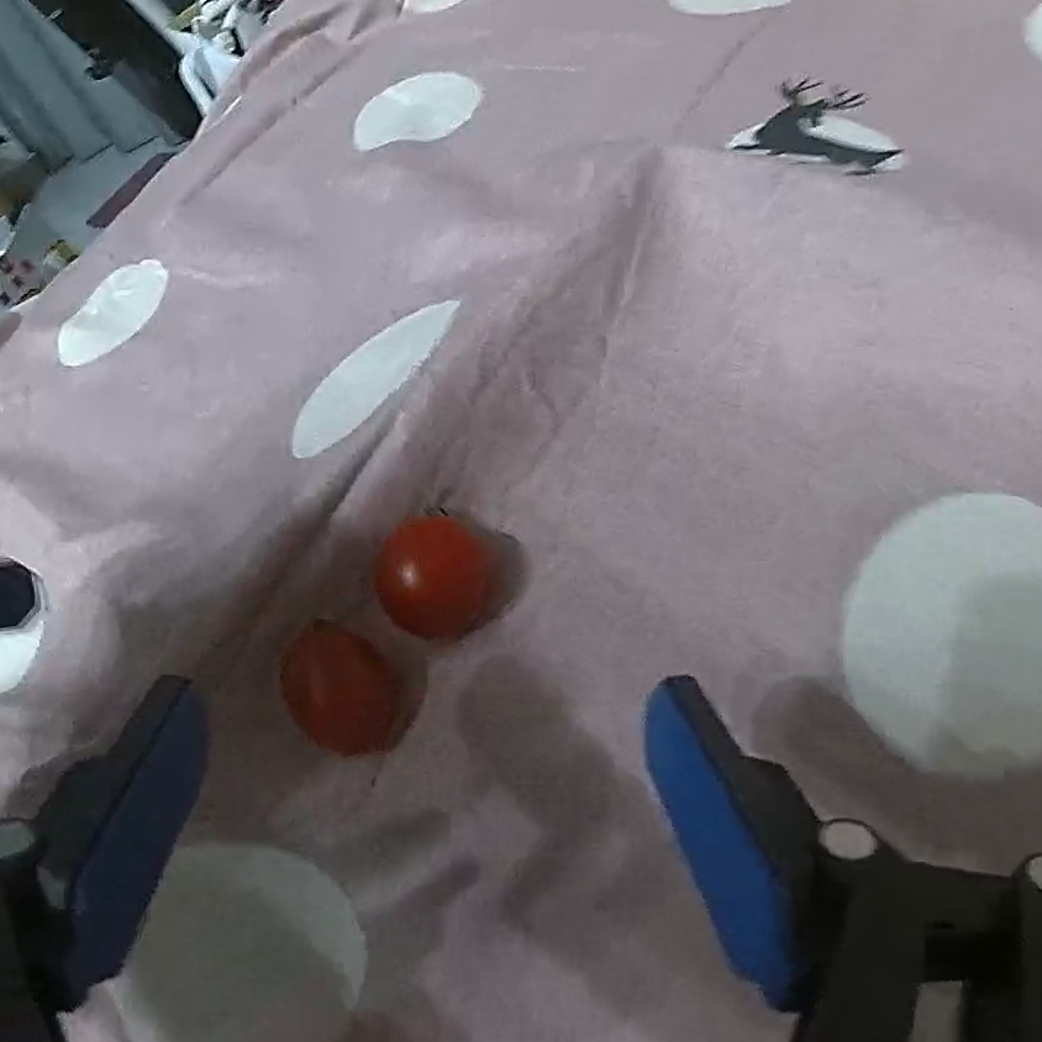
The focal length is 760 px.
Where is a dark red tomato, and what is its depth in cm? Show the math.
Pixel: (433, 569)
Edges: (435, 514), (435, 638)
Size in the image = 638 - 514 = 124 px
Actual size ~ 3.1 cm
Distance from the camera = focal length * actual size / size in the image = 760 * 3.1 / 124 = 19.0 cm
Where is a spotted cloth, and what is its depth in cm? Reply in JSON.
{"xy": [846, 290], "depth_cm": 18.3}
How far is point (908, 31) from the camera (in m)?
0.261
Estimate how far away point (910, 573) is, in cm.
15.2
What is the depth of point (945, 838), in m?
0.118
